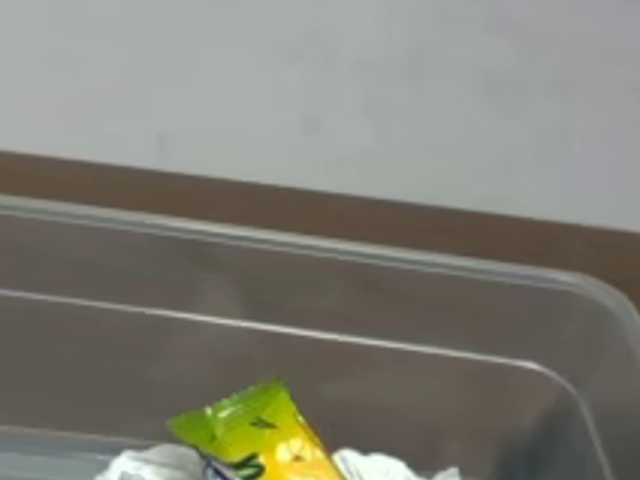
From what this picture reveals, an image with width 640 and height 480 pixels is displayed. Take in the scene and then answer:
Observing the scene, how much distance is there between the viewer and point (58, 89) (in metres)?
0.59

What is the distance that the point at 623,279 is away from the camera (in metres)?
0.58

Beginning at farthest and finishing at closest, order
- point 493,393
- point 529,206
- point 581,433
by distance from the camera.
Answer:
point 529,206 > point 493,393 > point 581,433

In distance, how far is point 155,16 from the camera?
57.9 cm

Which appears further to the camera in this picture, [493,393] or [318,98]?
[318,98]

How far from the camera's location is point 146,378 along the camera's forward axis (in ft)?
1.10

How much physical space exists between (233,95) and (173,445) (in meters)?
0.31

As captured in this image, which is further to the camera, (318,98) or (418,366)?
(318,98)

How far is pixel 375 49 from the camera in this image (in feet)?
1.94

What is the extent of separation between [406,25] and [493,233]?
13.5cm

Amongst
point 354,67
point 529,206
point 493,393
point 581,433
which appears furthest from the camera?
point 529,206

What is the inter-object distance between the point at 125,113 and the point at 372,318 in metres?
0.33

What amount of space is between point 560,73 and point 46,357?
0.38 metres

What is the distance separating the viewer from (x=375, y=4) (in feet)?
1.91

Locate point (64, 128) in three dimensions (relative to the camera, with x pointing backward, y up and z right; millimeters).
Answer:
(-605, 68, -158)

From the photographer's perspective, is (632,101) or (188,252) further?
(632,101)

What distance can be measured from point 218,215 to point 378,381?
0.874 feet

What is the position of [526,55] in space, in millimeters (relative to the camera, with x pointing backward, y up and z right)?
(-596, 106, 119)

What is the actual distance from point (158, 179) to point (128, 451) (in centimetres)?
28.6

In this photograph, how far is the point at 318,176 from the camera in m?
0.62

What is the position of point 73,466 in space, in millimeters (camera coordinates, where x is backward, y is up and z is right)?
(-342, -81, -89)

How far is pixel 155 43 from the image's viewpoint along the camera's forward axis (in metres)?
0.59

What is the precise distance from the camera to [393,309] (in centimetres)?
31.8
